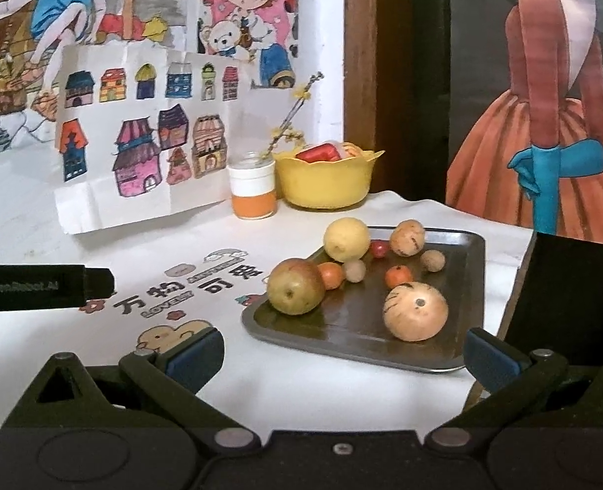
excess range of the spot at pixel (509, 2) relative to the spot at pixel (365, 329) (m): 0.332
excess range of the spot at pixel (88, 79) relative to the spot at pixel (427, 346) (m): 0.135
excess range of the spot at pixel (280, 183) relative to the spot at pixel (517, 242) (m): 0.226
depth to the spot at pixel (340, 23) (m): 0.716
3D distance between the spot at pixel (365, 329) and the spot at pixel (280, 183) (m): 0.467
